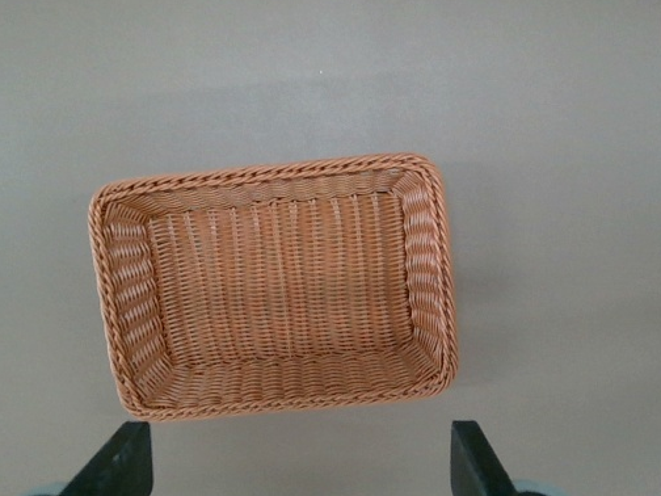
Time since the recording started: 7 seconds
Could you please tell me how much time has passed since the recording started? 7 seconds have passed since the recording started.
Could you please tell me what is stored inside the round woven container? The woven container is actually rectangular rather than round, and it is empty.
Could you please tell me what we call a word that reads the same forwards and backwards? A palindrome
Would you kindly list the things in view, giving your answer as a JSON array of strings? ["woven basket", "grey surface", "two dark gripper fingers"]
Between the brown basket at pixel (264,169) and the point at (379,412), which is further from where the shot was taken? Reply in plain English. The point at (379,412) is the farther one.
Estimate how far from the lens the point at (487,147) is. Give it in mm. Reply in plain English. About 539 millimetres.
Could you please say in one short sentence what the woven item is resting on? The woven basket is resting on a plain grey surface.
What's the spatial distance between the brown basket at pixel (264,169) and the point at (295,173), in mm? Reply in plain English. It's about 30 millimetres.
